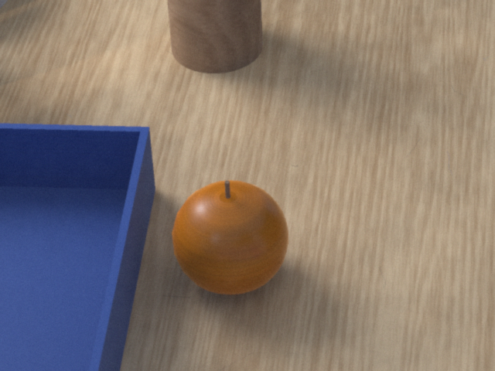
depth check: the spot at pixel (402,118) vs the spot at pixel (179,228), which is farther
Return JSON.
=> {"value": "spot at pixel (402,118)"}
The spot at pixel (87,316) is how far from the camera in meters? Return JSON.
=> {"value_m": 0.842}
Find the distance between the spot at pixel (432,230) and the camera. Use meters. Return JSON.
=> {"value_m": 0.887}
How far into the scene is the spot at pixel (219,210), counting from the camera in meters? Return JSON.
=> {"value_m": 0.823}
